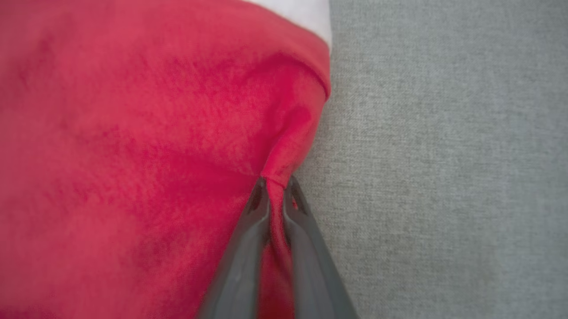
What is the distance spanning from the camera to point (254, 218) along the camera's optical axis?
7.5 cm

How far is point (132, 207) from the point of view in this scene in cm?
10.9

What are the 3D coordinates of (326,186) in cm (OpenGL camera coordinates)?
(2.0, -0.5, -10.1)

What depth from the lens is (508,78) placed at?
0.099 m

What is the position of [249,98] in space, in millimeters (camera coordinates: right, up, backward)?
(-18, 39, -109)

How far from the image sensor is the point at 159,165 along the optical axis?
0.109m

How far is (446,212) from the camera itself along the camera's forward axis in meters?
0.097

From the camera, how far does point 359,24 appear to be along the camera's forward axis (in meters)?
0.107

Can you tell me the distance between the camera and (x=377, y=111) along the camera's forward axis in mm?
102

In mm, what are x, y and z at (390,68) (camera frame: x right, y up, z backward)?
(51, 52, -103)

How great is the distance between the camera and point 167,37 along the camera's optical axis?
10.9cm

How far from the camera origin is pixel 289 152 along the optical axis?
98 millimetres

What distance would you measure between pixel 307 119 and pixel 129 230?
10.4cm

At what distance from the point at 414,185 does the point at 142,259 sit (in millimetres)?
134

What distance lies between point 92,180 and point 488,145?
0.197 m

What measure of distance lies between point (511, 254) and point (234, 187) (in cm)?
13.3

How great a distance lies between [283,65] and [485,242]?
0.412 feet

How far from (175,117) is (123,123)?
29 mm
